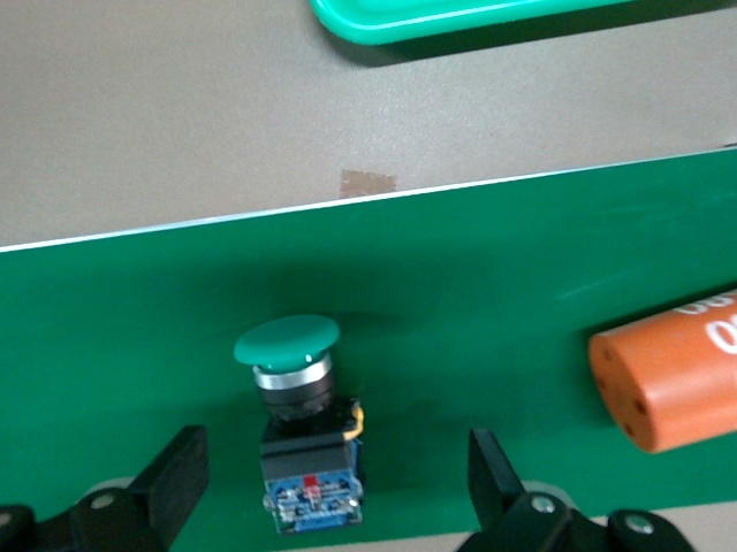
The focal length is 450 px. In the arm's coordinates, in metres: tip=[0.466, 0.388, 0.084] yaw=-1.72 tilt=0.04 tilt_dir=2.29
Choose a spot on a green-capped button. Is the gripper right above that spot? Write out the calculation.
Green-capped button: at (302, 431)
Where the gripper would land: (342, 439)
Error right in the picture ~ -0.014 m
Error up in the picture ~ 0.005 m
Picture right, in the arm's axes = (cos(yaw), sin(yaw)) = (cos(-1.72), sin(-1.72)) = (-0.149, -0.989)
Picture up, in the arm's axes = (-sin(yaw), cos(yaw)) = (0.989, -0.149)
Move = error right * picture right + error up * picture up = -0.014 * (-0.149, -0.989) + 0.005 * (0.989, -0.149) = (0.007, 0.013) m
New position = tip + move = (0.466, 0.388) + (0.007, 0.013) = (0.473, 0.401) m
Distance to move = sqrt(0.007**2 + 0.013**2) = 0.015 m
Lined up (within 0.02 m)? 0.015 < 0.02, so yes
